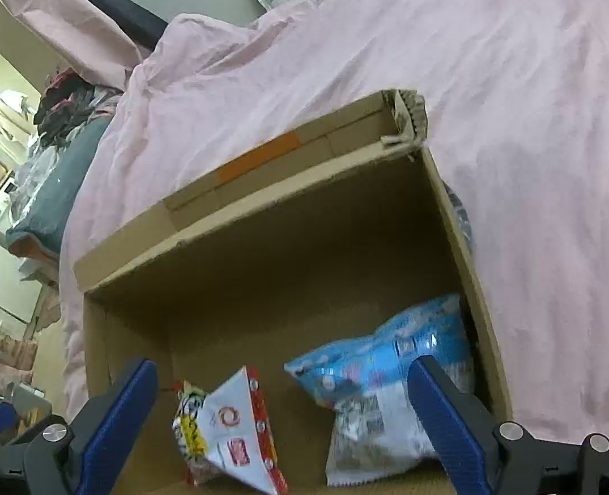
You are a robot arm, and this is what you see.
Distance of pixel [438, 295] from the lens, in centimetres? 23.3 centimetres.
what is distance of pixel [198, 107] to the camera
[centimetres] 72.0 centimetres.
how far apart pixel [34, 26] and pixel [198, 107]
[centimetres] 65.5 centimetres.
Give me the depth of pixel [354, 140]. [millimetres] 333 millimetres.
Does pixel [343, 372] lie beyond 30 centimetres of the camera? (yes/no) No.
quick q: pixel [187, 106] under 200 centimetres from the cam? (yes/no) Yes.
